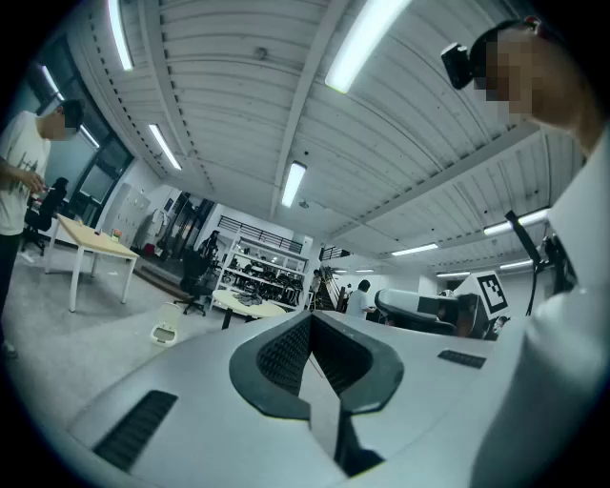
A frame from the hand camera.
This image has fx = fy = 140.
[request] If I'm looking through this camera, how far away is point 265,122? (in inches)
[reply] Roughly 58 inches.
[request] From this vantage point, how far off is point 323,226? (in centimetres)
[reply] Roughly 402 centimetres.
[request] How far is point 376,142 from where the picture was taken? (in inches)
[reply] Roughly 55 inches.
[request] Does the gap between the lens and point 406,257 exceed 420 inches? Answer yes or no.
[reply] No.
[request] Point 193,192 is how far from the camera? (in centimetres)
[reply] Roughly 345 centimetres.
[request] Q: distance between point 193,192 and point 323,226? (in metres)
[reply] Roughly 3.95 metres.
